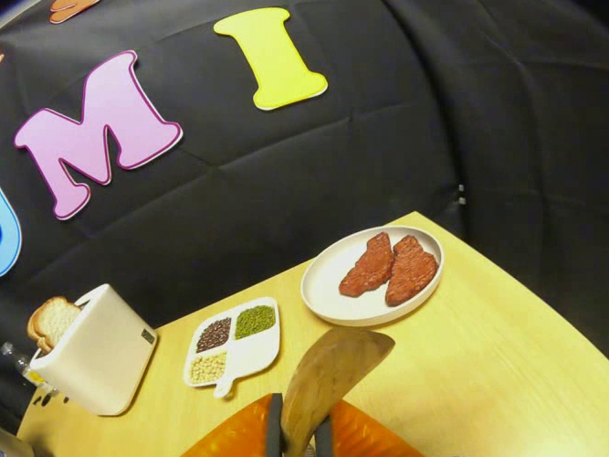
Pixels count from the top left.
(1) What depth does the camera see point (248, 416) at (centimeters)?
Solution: It's 9.7 cm away.
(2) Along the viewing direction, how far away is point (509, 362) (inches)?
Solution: Depth: 7.0 in.
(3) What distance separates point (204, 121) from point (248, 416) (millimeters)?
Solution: Just about 578 mm.
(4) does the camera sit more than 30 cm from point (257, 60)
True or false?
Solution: true
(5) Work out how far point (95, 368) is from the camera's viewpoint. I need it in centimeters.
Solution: It's 29.9 cm away.
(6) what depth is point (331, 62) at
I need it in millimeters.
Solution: Around 550 mm.
